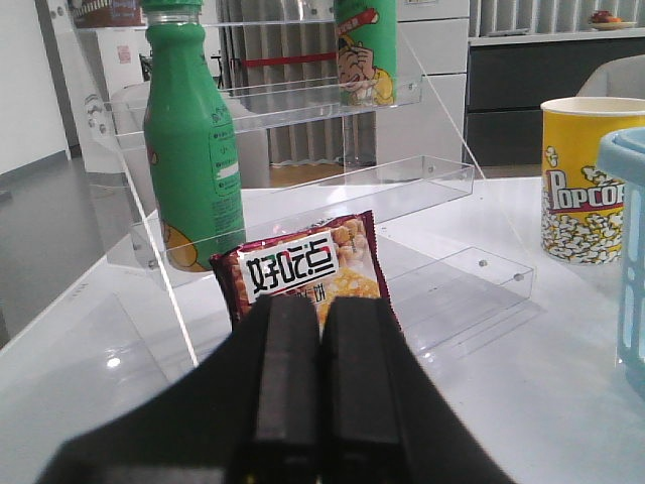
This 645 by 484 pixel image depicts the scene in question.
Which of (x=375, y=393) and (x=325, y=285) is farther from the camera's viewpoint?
(x=325, y=285)

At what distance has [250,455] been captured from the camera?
6.8 cm

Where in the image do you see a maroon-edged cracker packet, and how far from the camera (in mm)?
(303, 264), 377 mm

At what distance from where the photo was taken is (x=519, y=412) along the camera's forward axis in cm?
36.8

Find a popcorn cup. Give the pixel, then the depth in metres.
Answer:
[590,176], 0.538 metres

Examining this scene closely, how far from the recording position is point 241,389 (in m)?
0.07

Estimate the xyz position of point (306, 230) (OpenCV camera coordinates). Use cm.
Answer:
(-1.3, 0.8, 38.9)

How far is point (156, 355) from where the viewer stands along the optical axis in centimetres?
46.4

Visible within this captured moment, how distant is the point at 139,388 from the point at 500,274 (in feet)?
1.31

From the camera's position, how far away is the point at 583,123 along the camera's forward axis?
51.9 cm

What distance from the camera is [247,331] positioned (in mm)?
94

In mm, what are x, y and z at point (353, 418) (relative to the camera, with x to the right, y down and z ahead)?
(4, 28, 71)

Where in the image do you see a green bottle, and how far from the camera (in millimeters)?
[192, 151], 358 millimeters

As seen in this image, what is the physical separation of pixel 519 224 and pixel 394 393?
0.69 m

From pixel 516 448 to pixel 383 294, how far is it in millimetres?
147

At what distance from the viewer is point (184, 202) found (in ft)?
1.22

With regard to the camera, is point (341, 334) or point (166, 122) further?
point (166, 122)

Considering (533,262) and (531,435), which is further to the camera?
(533,262)

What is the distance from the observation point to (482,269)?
589mm

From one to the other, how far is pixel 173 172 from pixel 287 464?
32.1cm
